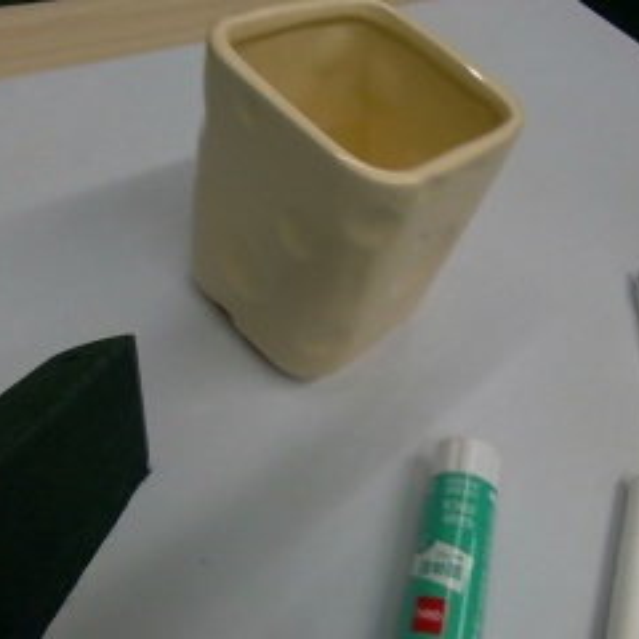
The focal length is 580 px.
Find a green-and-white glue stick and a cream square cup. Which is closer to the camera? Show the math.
Green-and-white glue stick: at (451, 541), depth ≈ 19.0 cm
Cream square cup: at (350, 171), depth ≈ 15.0 cm
Comparison: 15.0 < 19.0
Closer: cream square cup
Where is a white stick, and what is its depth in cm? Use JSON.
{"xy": [635, 560], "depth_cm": 22.0}
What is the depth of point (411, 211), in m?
0.16
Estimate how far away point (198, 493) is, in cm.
19.9
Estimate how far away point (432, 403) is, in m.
0.25
